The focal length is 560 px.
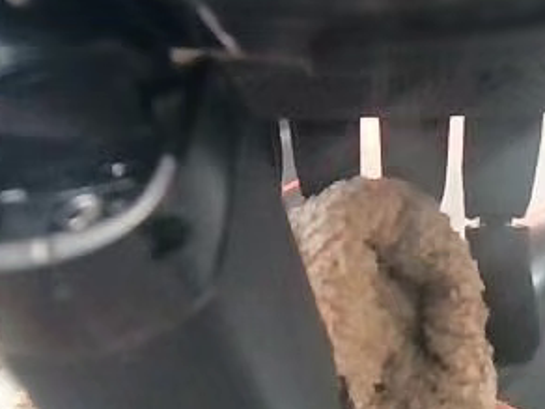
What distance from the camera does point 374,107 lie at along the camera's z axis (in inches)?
2.74

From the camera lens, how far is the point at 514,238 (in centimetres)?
10.9

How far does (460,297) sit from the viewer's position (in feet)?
0.300

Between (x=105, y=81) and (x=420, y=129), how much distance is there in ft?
0.221

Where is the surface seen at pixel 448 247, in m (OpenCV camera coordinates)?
(0.031, 0.007, 0.094)

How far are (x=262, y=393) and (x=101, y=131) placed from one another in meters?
0.031

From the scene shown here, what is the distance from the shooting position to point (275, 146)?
7.6cm

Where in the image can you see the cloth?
(409,368)

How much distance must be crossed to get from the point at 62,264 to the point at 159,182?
11 millimetres

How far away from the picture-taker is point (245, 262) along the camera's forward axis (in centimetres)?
5.7

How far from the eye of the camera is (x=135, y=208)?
5.2 centimetres

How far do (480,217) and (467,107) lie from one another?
51mm

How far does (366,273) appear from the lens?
0.307 feet

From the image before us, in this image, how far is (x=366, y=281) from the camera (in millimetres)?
93

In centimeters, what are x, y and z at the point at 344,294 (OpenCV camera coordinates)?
(1.2, 1.5, 9.0)
